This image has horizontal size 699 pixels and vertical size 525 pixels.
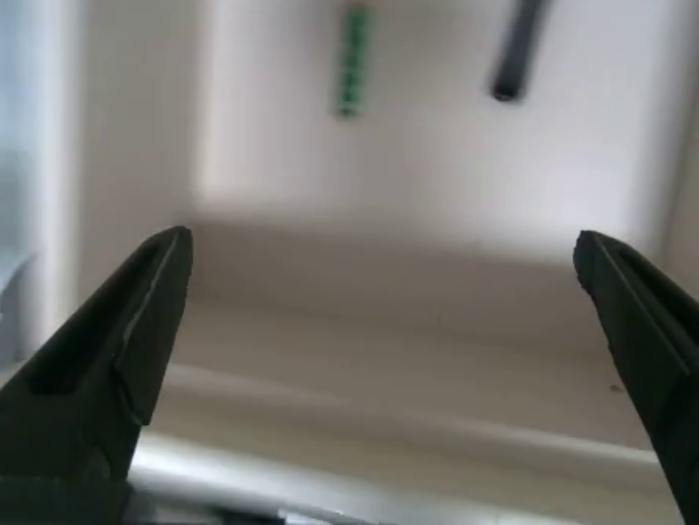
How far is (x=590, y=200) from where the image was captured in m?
0.346

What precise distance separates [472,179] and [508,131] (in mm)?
40

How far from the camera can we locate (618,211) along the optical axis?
34.4cm

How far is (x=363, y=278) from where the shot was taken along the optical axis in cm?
38.5

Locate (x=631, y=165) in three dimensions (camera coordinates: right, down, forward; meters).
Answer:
(0.188, -0.065, 0.339)

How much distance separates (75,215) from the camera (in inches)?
10.23

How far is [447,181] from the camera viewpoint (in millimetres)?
360

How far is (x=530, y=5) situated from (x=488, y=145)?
9.1 cm

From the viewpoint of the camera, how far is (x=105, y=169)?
0.276 m

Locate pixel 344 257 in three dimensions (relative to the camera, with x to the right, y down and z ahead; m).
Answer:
(-0.003, -0.004, 0.383)

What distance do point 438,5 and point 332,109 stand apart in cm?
9.8

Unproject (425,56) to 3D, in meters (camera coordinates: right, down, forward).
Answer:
(0.052, -0.140, 0.345)

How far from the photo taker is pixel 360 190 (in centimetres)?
37.1

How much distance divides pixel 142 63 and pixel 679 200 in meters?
0.348

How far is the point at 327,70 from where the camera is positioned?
356 mm

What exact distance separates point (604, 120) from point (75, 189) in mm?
323

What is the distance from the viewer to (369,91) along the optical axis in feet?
1.165

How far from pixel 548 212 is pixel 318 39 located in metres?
0.199
